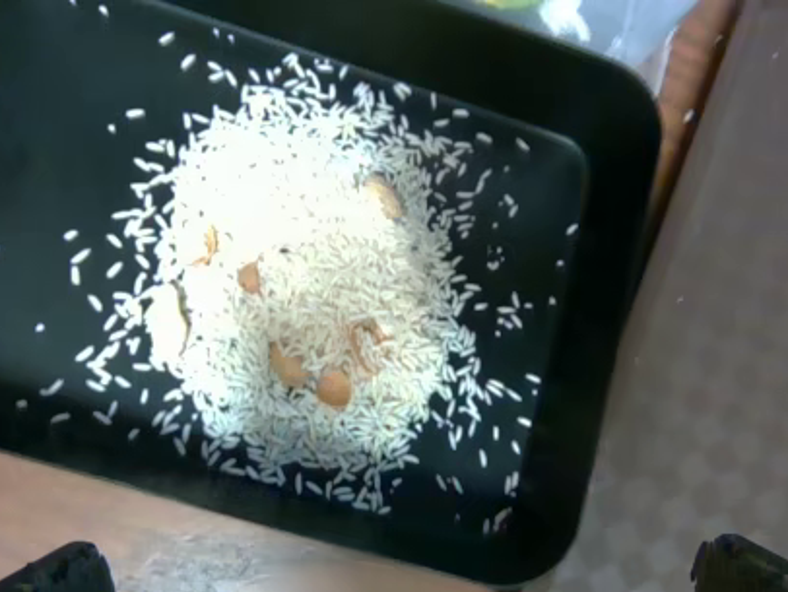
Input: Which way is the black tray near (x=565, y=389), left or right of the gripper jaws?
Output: Right
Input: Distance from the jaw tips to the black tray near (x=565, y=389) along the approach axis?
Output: 133 millimeters
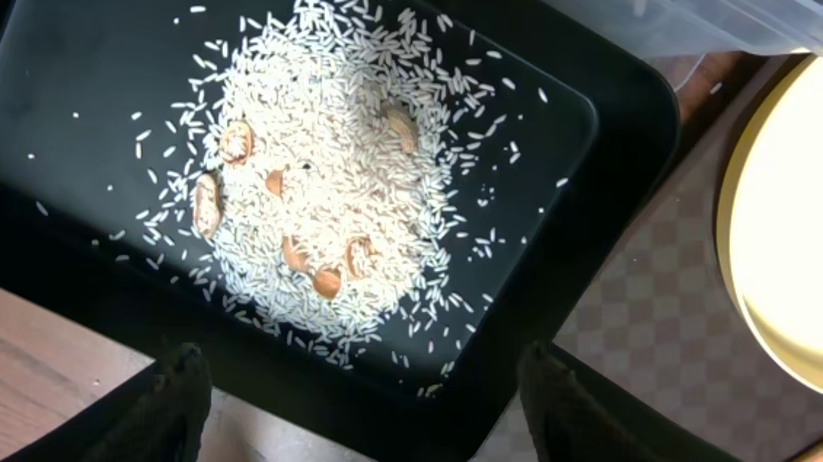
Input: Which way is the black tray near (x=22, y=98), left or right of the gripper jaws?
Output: Left
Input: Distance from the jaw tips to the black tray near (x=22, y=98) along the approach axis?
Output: 133 millimeters
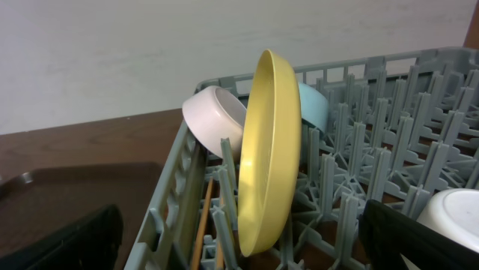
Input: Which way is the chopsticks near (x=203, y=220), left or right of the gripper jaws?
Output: Left
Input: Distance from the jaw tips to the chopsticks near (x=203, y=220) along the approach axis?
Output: 145 millimeters
